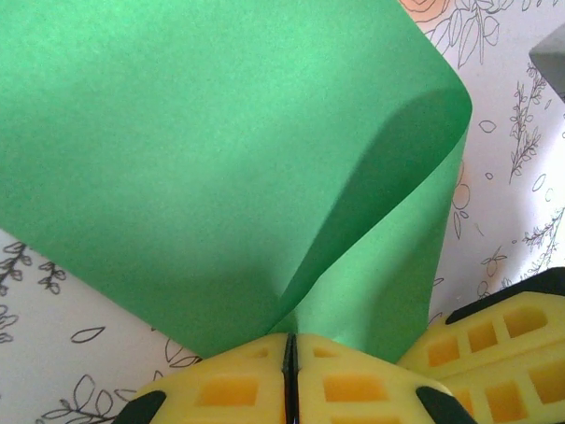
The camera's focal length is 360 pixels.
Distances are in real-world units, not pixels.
Estimate the distance that separates the spot at pixel (237, 49) and the spot at pixel (367, 240).
about 6.0 centimetres
Estimate the distance that separates the spot at pixel (107, 244) and the spot at pixel (471, 7).
about 12.6 centimetres
Estimate the distance that separates the spot at pixel (294, 300) and the spot at pixel (160, 140).
about 5.0 centimetres
Relative to the camera, is the spot at pixel (367, 240) farther off than the spot at pixel (107, 244)? (Y/N)
Y
